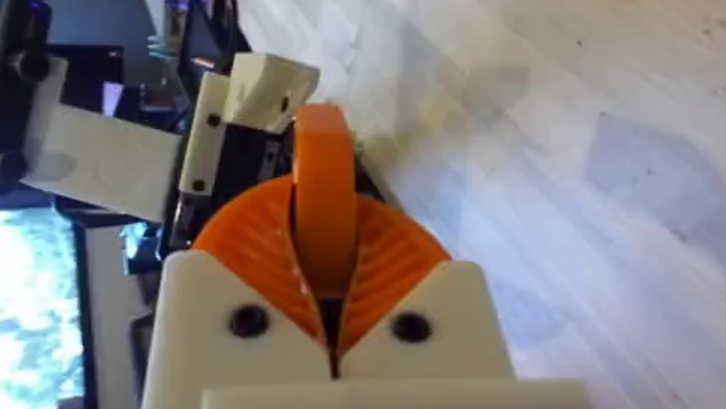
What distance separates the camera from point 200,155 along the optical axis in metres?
0.316

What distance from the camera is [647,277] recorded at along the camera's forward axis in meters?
0.282

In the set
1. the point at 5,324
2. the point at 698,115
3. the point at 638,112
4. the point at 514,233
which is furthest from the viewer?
the point at 5,324

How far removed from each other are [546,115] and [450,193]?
107 mm

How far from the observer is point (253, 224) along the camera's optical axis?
16.9 centimetres

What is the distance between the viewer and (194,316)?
0.446 feet

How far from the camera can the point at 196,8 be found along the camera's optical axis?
0.944m

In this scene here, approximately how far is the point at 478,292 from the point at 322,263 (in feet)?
0.159

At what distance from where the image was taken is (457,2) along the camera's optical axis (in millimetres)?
391

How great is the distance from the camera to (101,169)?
0.334 meters

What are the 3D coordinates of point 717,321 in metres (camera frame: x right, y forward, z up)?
(0.154, 0.254, -0.050)

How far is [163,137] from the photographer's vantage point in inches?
13.41

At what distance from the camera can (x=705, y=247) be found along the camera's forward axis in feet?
0.840

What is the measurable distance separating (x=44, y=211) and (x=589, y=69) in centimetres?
355.0

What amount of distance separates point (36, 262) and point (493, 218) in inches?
130.01

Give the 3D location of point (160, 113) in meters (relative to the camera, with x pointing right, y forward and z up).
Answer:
(-0.621, 1.630, 0.278)

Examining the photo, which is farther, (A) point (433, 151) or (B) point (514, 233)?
(A) point (433, 151)

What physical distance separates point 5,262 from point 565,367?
3381 mm

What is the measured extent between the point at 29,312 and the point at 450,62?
3.169 m

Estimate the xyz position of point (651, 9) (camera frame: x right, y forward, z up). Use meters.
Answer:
(0.137, 0.268, 0.093)

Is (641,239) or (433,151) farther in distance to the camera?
(433,151)

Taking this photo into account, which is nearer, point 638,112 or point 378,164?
point 638,112

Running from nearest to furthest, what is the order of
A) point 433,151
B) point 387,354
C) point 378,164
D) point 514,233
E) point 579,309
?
1. point 387,354
2. point 579,309
3. point 514,233
4. point 433,151
5. point 378,164
